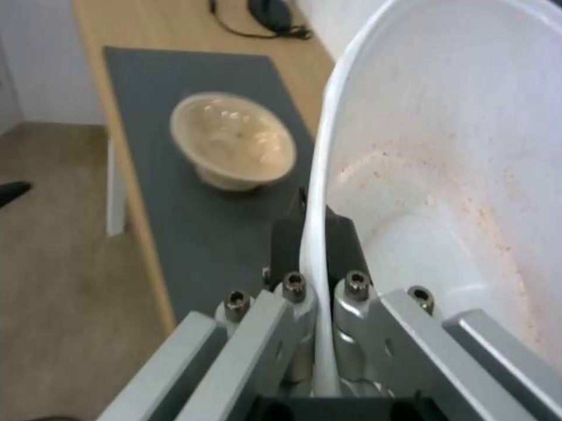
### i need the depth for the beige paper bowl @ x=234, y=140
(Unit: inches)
Close to 20.9 inches.

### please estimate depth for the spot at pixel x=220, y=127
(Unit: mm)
It's roughly 513 millimetres from the lens.

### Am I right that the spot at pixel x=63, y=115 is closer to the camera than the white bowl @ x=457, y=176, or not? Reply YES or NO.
NO

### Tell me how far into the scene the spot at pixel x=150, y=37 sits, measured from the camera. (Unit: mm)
Close to 617 millimetres.

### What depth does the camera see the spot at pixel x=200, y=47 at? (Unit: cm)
Roughly 66.4 centimetres from the viewpoint.

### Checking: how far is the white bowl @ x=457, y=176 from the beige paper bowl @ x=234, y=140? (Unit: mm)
That's roughly 397 millimetres.

